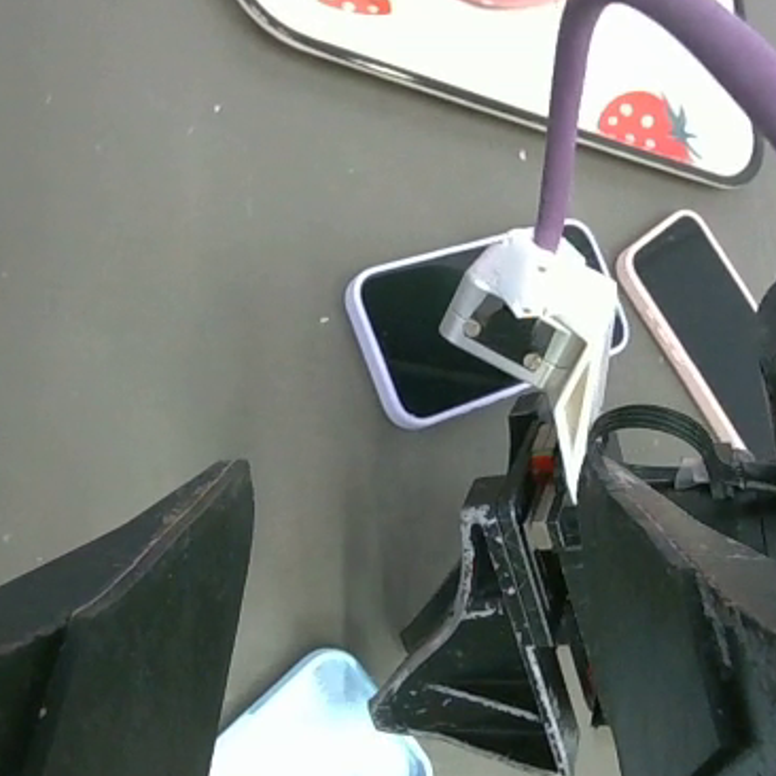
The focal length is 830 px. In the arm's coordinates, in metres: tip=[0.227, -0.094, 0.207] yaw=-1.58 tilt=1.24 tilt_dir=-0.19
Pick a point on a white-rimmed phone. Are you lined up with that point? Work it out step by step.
White-rimmed phone: pixel (427, 382)
Spot straight below the gripper: (170, 568)
Error right in the picture ≈ 0.103 m
Error up in the picture ≈ 0.086 m
Picture right, in the arm's axes = (cos(yaw), sin(yaw)) = (cos(-1.58), sin(-1.58)) = (-0.009, -1.000)
Picture up, in the arm's axes = (-sin(yaw), cos(yaw)) = (1.000, -0.009)
Move = error right × picture right + error up × picture up = 0.103 × (-0.009, -1.000) + 0.086 × (1.000, -0.009) = (0.085, -0.104) m
Goal = tip + move = (0.227, -0.094) + (0.085, -0.104) = (0.312, -0.198) m
Length of the move = √(0.085² + (-0.104)²) = 0.134 m
Lined up (within 0.02 m)? 0.134 ≥ 0.02, so no
